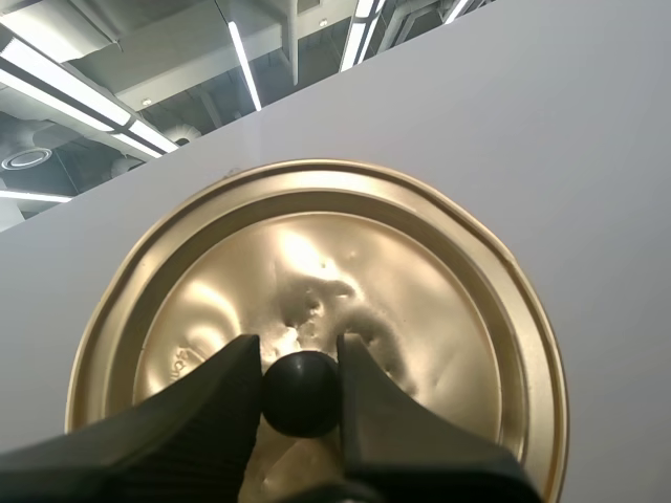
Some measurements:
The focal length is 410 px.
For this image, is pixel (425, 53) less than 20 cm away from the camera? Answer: no
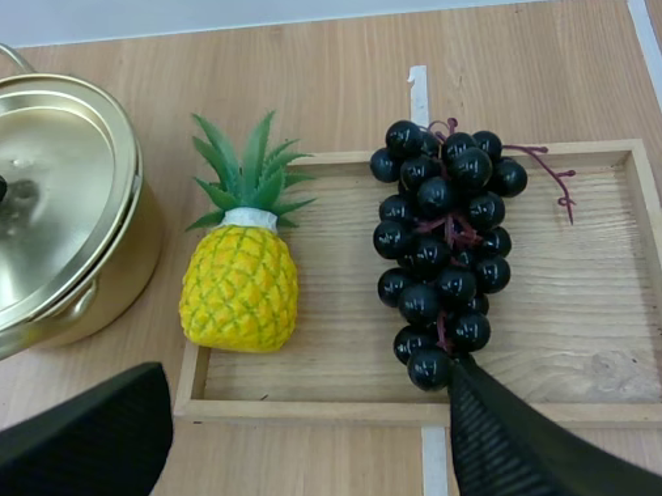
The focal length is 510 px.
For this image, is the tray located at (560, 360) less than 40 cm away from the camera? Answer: yes
